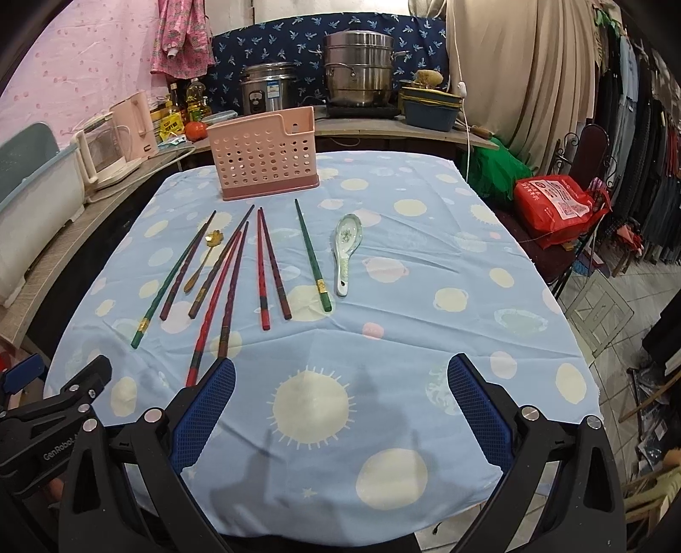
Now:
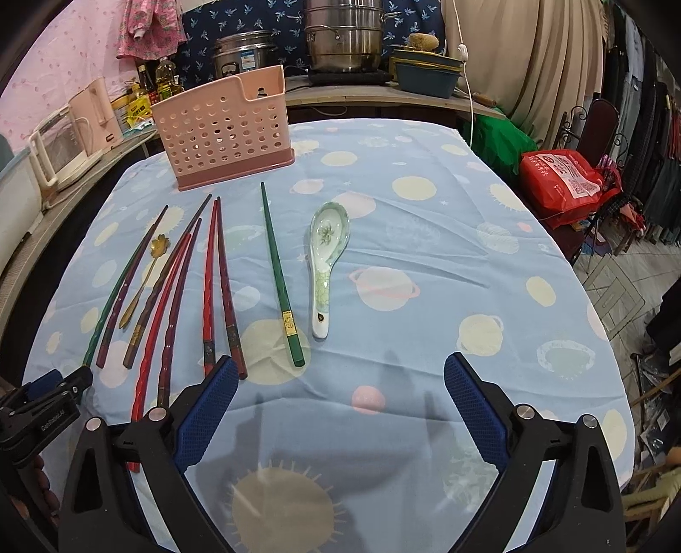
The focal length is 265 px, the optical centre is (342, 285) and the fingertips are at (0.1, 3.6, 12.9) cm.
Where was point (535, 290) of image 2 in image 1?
[496, 276]
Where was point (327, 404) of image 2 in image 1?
[346, 333]
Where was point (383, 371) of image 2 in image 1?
[383, 315]
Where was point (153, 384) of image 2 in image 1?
[216, 326]
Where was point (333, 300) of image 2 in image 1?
[351, 275]
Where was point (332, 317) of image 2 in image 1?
[350, 284]
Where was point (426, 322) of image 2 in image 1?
[413, 290]
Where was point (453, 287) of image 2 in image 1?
[433, 271]
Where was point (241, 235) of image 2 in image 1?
[283, 234]
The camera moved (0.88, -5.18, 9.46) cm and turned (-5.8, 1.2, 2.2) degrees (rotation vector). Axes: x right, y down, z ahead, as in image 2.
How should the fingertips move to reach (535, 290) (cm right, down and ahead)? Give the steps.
In image 1: (496, 276)
Lens distortion: too large to triangulate
Depth ~ 19.1 cm
Right of the camera ~ 17.3 cm
Down from the camera ~ 0.4 cm
Offset = (right, down, depth) - fingertips = (17.3, 0.4, 19.1) - (0.1, 3.6, 12.9) = (17.2, -3.2, 6.2) cm
Is that point where the fingertips would close? no
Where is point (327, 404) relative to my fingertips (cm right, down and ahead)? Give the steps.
In image 1: (346, 333)
Lens distortion: too large to triangulate
Depth ~ 14.6 cm
Right of the camera ~ -0.9 cm
Down from the camera ~ 7.0 cm
Offset = (right, down, depth) - fingertips = (-0.9, 7.0, 14.6) - (0.1, 3.6, 12.9) = (-1.0, 3.4, 1.7) cm
Is that point where the fingertips would close? no
